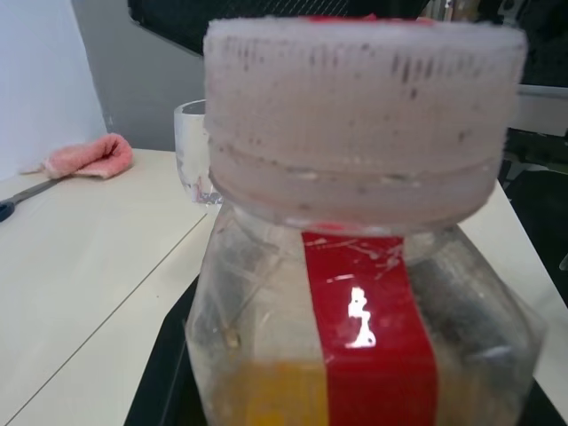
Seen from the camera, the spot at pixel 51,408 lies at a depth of 24.9 cm.
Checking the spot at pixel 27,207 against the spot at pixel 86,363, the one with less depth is the spot at pixel 86,363.
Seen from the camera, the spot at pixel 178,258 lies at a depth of 40.2 cm.
